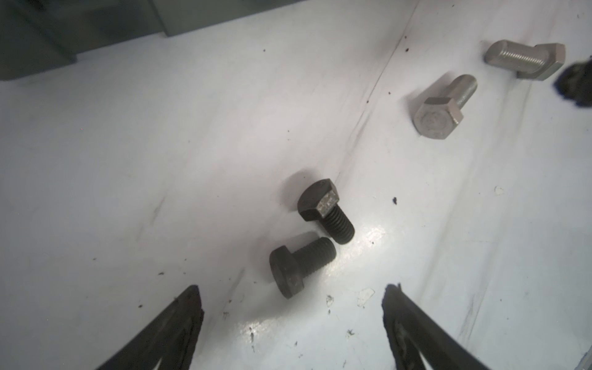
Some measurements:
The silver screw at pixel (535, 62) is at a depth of 16 cm.
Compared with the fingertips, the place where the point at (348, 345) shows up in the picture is lower.
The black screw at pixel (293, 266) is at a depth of 10 cm.
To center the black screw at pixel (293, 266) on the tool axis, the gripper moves 0 cm to the right and 1 cm up.
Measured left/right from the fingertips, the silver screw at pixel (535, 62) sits 19 cm to the right.
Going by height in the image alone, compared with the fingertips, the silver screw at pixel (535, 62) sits higher.
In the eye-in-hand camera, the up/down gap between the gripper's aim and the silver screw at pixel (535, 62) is 9 cm up.
